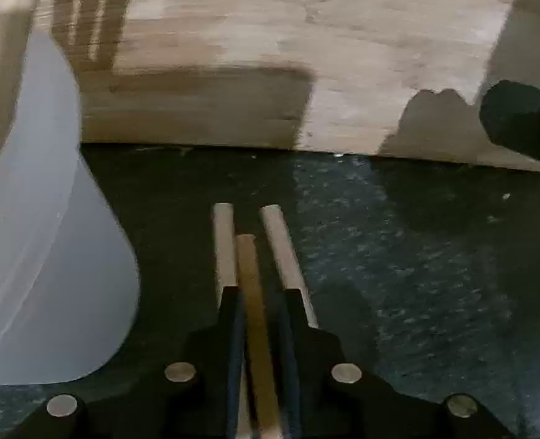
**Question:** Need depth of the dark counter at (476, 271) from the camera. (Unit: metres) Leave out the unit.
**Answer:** 0.157

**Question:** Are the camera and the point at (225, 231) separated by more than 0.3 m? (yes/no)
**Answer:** no

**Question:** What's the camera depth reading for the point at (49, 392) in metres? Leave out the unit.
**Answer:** 0.121

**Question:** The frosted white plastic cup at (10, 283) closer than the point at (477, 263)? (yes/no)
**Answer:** yes

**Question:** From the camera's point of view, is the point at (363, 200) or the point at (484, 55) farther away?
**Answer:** point at (363, 200)

